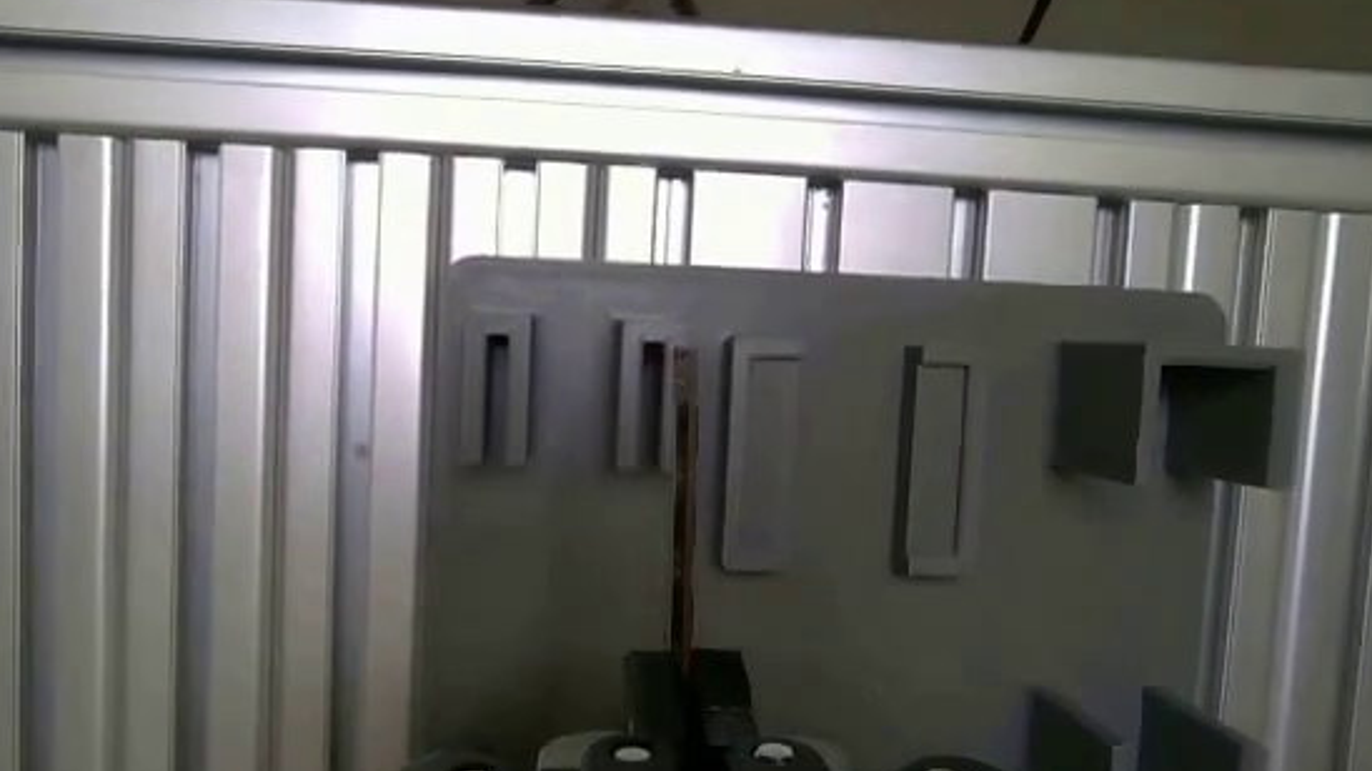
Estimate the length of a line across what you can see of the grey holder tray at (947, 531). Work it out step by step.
Real size ~ 20.7 cm
Opposite edges: (430, 504), (1207, 544)
Size in pixels = sqrt((1207 - 430)**2 + (544 - 504)**2) = 778 px
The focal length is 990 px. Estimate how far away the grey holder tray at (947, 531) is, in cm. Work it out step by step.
Distance from the camera = focal length * real size / size in pixels = 990 * 20.7 / 778 = 26.3 cm
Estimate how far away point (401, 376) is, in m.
0.26
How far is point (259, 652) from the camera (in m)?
0.26
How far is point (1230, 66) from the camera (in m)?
0.26
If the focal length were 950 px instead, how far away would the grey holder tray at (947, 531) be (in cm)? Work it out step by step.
Distance from the camera = focal length * real size / size in pixels = 950 * 20.7 / 778 = 25.3 cm
